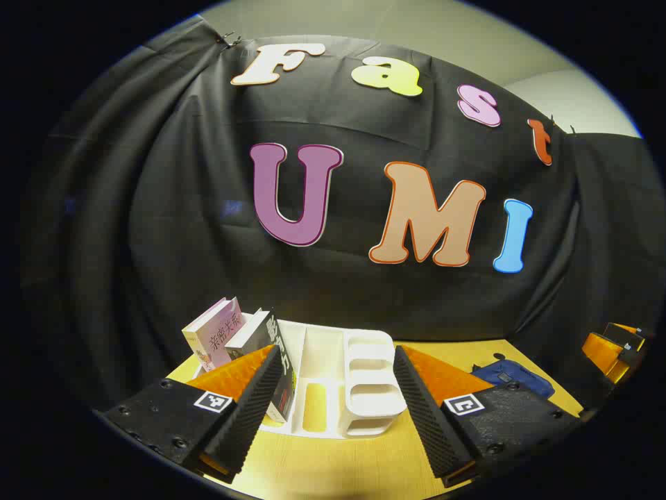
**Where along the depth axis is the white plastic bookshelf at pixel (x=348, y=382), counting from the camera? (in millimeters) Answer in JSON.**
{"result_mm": 286}

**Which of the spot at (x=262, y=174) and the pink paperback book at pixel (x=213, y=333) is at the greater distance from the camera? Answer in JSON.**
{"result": "spot at (x=262, y=174)"}

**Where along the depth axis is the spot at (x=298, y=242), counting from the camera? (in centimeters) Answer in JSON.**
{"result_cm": 54.5}

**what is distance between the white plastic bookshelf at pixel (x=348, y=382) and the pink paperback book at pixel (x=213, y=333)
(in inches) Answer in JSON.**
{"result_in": 9.1}

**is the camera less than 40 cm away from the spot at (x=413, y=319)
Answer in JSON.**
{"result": false}

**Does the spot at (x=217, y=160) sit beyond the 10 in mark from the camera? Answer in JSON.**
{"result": true}

